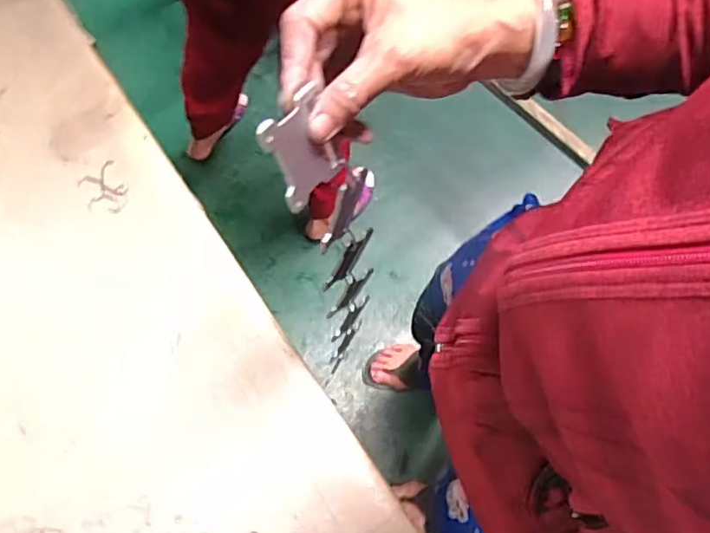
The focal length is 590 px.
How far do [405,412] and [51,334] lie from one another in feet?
2.815

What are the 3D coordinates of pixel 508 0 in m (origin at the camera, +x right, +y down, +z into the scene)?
(0.080, -0.139, 0.307)

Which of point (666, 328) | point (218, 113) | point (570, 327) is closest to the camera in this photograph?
point (666, 328)

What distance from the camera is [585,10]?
0.308 m

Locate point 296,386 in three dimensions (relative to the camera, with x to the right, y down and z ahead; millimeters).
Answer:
(-53, 110, 548)

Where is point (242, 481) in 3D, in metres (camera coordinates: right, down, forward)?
(-0.098, 0.186, 0.519)

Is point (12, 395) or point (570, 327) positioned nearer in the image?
point (570, 327)

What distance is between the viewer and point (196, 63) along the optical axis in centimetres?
117.4

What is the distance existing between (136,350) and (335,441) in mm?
203

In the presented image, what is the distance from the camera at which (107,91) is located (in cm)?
64.5

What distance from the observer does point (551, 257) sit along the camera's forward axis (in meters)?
0.273

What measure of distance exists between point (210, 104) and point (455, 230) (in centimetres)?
65.1

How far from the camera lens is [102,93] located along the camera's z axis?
645 millimetres

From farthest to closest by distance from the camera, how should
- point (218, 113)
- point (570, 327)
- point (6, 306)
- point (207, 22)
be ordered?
1. point (218, 113)
2. point (207, 22)
3. point (6, 306)
4. point (570, 327)

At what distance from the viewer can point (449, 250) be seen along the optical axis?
1.449 metres

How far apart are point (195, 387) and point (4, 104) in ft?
1.271

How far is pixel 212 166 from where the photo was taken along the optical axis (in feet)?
4.843

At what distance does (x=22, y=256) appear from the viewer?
1.930 ft

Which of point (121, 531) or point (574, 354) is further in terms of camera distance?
point (121, 531)

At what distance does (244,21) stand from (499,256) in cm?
83.0

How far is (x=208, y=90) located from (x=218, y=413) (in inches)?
35.51

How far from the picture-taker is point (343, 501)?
51.6cm

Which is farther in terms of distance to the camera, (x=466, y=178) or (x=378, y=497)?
(x=466, y=178)
